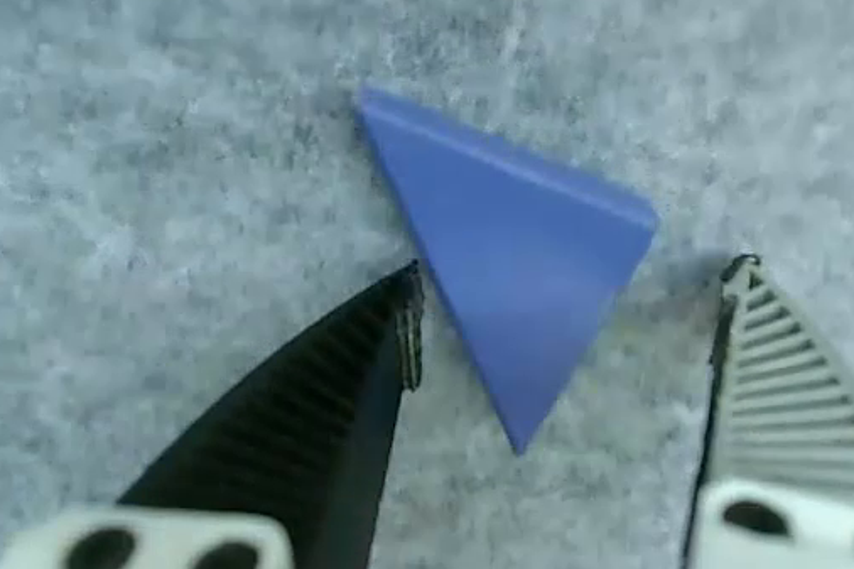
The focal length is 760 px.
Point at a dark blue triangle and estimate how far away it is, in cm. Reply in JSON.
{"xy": [532, 243], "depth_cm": 10.9}
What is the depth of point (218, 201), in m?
0.12
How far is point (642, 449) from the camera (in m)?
0.14
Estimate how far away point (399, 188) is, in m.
0.11
